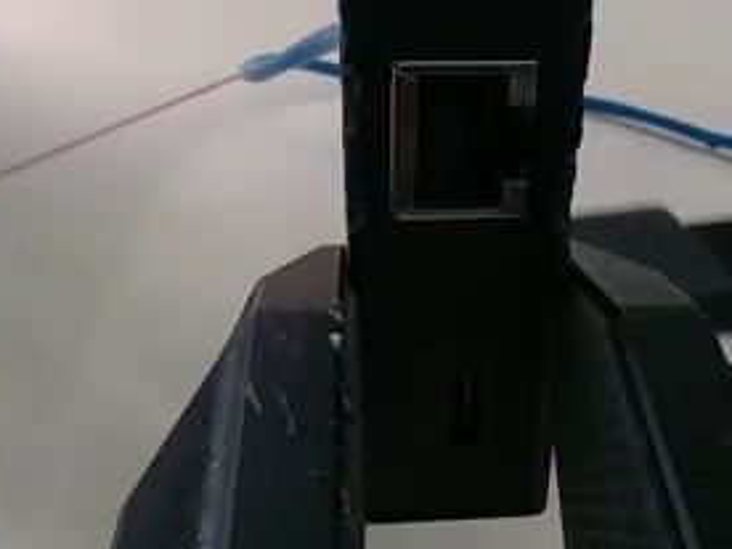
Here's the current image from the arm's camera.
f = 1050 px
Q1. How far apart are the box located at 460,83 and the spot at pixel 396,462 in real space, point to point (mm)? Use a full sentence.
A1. The estimated distance from the spot at pixel 396,462 to the box located at 460,83 is 37 millimeters.

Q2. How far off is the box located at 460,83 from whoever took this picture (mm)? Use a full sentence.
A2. Relative to the camera, the box located at 460,83 sits at a depth of 86 millimeters.

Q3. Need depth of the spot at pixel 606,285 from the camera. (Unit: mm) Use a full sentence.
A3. The camera sees the spot at pixel 606,285 at a depth of 89 millimeters.

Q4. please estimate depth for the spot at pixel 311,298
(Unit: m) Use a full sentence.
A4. The estimated depth of the spot at pixel 311,298 from the camera is 0.087 meters.

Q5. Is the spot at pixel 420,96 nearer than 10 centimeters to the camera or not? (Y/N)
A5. Y

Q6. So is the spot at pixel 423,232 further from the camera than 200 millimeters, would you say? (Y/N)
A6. N

